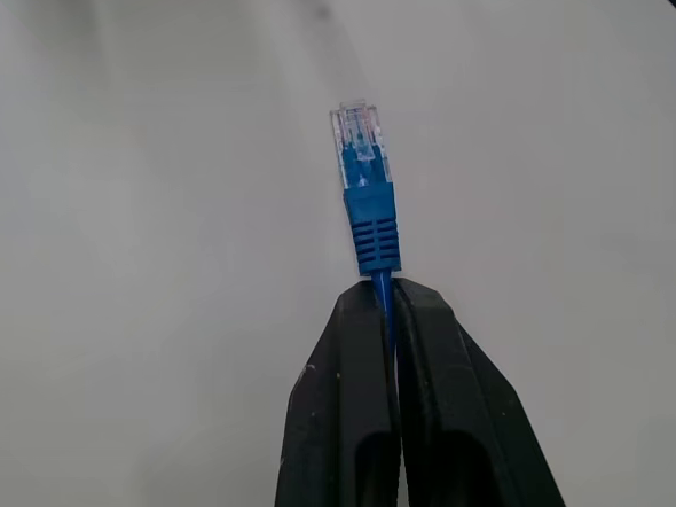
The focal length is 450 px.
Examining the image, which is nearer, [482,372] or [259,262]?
[482,372]

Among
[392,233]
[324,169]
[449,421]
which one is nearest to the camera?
[449,421]

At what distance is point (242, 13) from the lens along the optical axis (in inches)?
6.28

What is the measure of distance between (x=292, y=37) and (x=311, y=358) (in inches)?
4.95

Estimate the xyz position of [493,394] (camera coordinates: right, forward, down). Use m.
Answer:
(0.023, 0.065, 0.020)

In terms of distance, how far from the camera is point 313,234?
12.9cm

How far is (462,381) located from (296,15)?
145 mm

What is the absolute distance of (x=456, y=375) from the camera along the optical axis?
2.58 inches

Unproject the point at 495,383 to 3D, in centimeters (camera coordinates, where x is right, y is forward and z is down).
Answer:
(2.3, 6.7, 1.9)

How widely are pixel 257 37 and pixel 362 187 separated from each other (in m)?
0.086

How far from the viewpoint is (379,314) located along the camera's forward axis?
0.081m

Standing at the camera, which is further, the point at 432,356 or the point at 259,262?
the point at 259,262

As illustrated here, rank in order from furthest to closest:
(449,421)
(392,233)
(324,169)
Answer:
(324,169), (392,233), (449,421)

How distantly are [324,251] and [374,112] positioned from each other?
5.3 centimetres

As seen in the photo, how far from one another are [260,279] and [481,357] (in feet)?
0.224

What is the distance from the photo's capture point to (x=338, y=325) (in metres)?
0.078

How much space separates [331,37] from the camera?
159 millimetres

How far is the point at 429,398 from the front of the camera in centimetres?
6.3

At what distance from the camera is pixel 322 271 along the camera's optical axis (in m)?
0.125

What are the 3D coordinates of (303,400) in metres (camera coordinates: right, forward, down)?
(-0.005, 0.066, 0.021)

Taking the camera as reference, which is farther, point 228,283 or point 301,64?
point 301,64

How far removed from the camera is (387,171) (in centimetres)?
10.8
